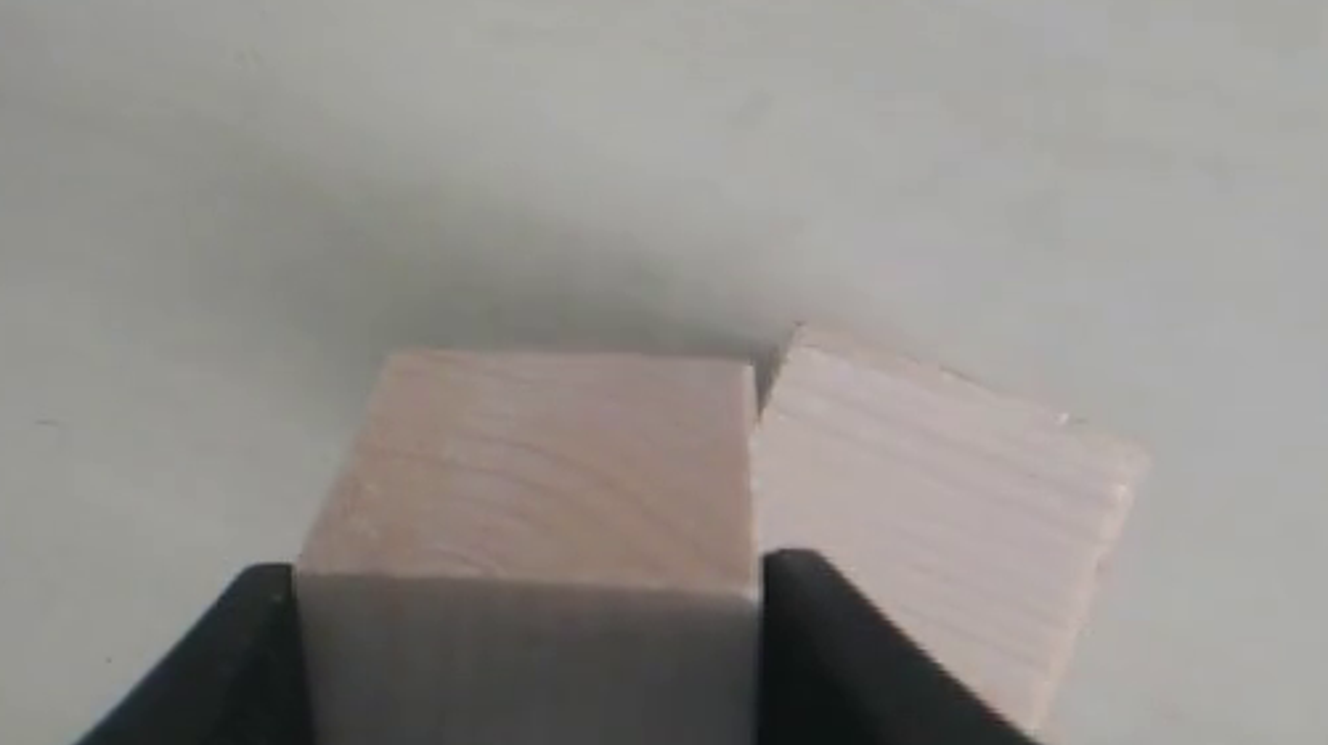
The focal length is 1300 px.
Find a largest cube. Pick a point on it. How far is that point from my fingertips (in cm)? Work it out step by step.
Where the fingertips would meet: at (527, 659), depth ≈ 12.0 cm
Largest cube: at (528, 581), depth ≈ 10.3 cm
Ahead = object depth - fingertip depth = 10.3 - 12.0 = -1.7 cm
Right of the fingertips ≈ 0.0 cm
Down from the fingertips ≈ -1.1 cm
Distance = sqrt(ahead^2 + right^2 + down^2) = sqrt((-1.7)^2 + 0.0^2 + (-1.1)^2) = 2.0 cm
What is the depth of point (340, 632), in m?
0.101
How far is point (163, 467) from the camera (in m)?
0.420
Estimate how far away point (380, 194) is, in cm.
41.6
